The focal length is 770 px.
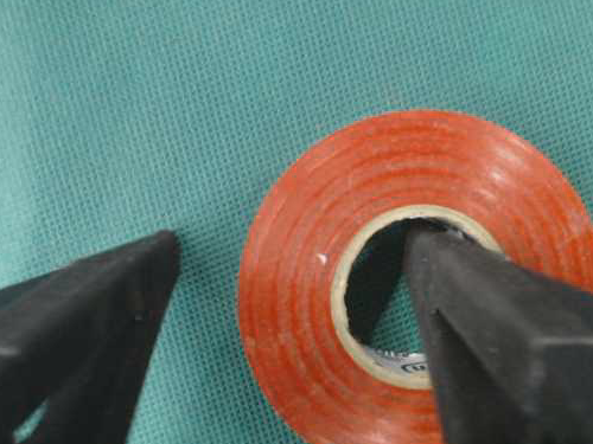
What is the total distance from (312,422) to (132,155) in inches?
2.63

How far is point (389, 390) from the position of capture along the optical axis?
150mm

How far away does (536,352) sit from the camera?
0.295 feet

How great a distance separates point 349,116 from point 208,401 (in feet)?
0.227

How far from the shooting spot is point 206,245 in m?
0.166

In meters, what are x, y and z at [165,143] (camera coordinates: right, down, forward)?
(-0.028, -0.017, 0.164)

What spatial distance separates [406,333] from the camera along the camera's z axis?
0.165 meters

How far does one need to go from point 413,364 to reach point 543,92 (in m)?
0.064

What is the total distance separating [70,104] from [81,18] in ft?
0.059

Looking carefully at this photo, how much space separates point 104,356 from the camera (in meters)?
0.132

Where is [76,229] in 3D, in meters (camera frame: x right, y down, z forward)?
(-0.047, 0.002, 0.164)

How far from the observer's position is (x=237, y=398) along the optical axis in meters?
0.169

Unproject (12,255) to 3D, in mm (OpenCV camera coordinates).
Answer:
(-61, 7, 164)

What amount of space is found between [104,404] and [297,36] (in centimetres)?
8.4

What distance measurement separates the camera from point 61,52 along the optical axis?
6.34 inches

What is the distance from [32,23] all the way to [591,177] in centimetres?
12.3

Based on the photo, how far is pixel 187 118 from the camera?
0.163m

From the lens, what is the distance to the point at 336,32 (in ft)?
0.534
